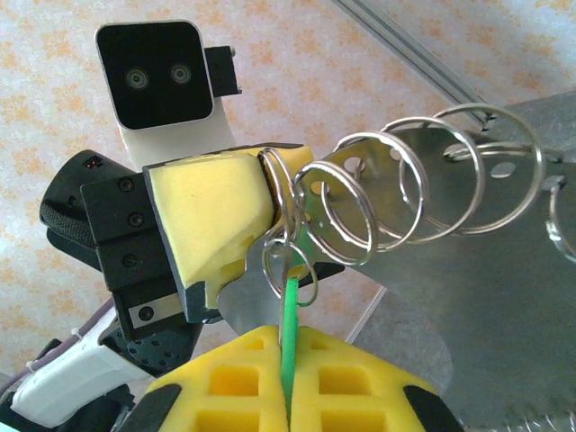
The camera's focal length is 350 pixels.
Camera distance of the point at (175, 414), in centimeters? ~5.6 centimeters
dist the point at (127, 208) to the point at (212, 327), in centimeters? ~66.9 centimeters
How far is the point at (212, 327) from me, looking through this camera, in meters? ~0.754 meters
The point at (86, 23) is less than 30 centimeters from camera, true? nope
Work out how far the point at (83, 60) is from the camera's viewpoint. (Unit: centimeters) ~64.9 centimeters
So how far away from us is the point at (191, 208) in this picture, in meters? ~0.090 meters
